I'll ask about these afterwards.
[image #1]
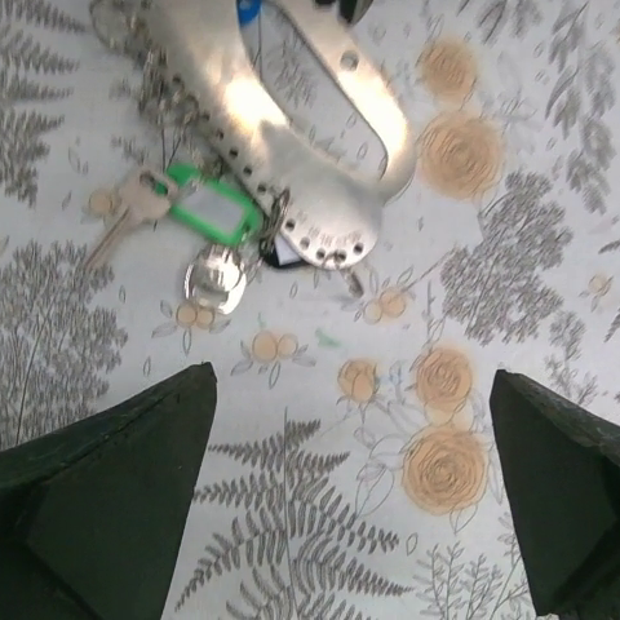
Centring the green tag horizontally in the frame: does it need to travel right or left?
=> right
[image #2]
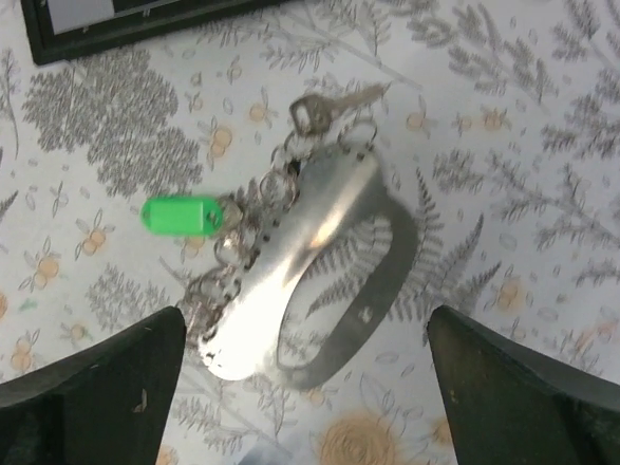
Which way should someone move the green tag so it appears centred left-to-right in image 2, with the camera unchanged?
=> right
